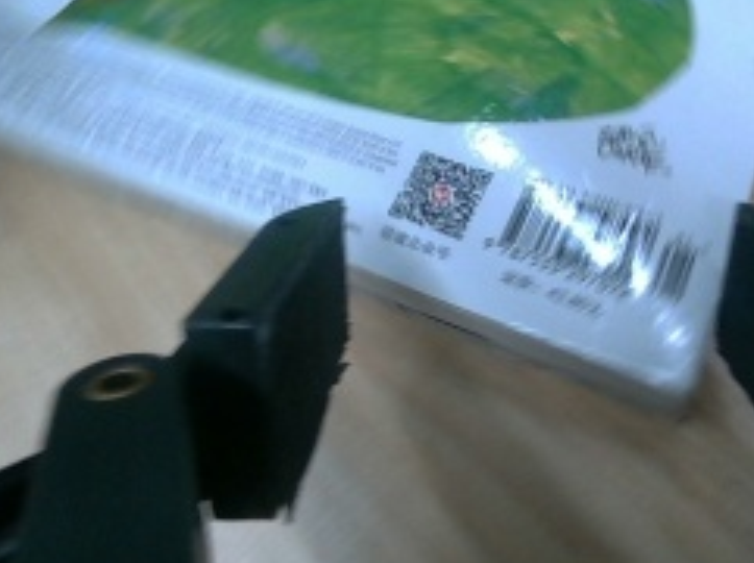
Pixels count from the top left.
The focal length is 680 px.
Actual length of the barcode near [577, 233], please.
approx. 0.031 metres
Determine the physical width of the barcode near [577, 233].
approx. 0.016 metres
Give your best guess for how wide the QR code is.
approx. 0.014 metres
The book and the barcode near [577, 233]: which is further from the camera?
the book
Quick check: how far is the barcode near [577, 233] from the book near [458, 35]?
approx. 0.051 metres
